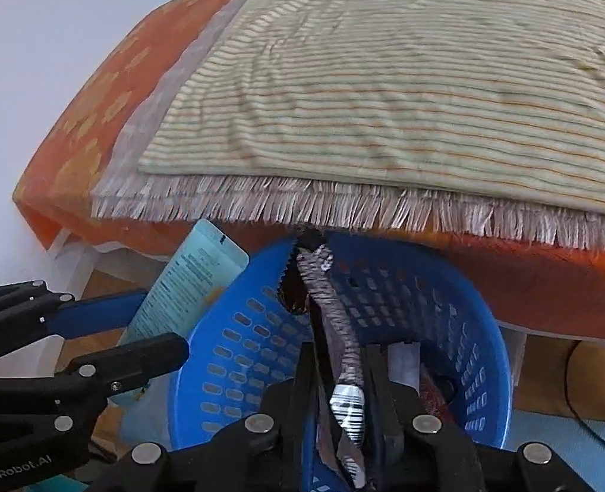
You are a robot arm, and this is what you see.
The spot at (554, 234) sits 16.2 centimeters from the camera.
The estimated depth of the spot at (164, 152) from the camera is 32.5 centimeters.
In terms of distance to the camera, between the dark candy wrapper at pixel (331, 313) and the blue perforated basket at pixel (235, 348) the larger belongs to the blue perforated basket.
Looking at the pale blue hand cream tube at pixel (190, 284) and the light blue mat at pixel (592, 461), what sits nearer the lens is the pale blue hand cream tube.
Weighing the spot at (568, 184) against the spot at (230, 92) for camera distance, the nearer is the spot at (568, 184).
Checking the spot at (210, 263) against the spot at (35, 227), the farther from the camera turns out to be the spot at (35, 227).
